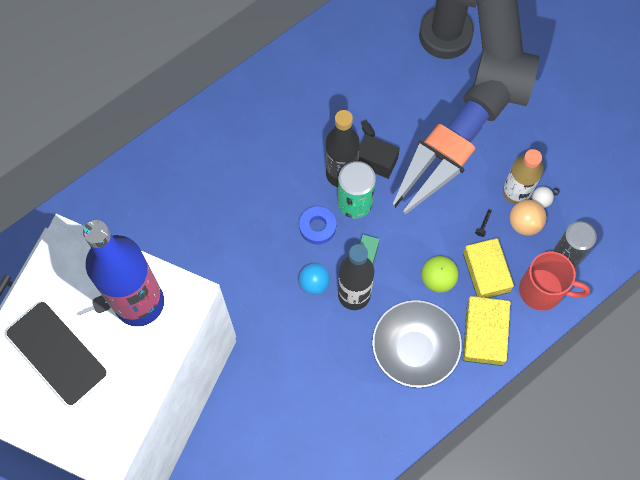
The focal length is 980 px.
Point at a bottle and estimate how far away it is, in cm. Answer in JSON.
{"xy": [122, 275], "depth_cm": 127.2}
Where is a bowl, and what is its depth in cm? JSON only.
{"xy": [417, 343], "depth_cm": 176.8}
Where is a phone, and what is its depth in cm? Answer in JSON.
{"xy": [57, 354], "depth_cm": 143.8}
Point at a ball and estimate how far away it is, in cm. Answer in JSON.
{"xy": [528, 217], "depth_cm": 178.6}
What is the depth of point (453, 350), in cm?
173.8
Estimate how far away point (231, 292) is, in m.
1.80
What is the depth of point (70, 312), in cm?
146.8
